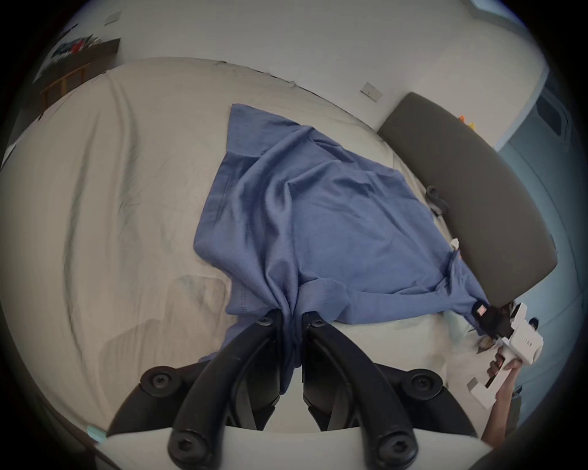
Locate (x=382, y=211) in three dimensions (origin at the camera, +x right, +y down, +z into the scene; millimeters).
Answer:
(183, -50, 331)

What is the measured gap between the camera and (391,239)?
0.932 feet

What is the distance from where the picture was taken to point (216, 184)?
18.0 centimetres

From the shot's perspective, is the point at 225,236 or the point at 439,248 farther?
the point at 439,248

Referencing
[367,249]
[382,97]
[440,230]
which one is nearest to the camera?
[367,249]

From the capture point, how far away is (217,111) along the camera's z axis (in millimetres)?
279

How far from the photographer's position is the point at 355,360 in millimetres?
55

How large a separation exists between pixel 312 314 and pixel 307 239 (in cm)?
11.5

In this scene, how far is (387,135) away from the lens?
110.9 centimetres

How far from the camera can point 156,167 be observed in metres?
0.15

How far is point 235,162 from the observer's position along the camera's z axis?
207mm

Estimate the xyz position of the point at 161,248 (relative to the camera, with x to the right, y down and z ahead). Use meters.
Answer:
(-0.114, 0.011, 0.122)

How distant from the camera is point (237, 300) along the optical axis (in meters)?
0.12

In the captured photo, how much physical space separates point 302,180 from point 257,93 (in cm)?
47.3

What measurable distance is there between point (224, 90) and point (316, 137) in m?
0.32

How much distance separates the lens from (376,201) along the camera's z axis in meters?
0.34

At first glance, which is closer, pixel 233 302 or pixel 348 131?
pixel 233 302

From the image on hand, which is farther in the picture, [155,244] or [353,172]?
[353,172]

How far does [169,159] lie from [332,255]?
9.38 inches

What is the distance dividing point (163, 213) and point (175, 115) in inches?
9.22

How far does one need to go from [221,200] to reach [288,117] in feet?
1.23

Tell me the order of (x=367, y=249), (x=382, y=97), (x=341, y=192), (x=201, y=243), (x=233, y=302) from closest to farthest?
(x=233, y=302) < (x=201, y=243) < (x=367, y=249) < (x=341, y=192) < (x=382, y=97)

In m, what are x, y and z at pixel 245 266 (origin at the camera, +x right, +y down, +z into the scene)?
(-0.036, 0.022, 0.123)
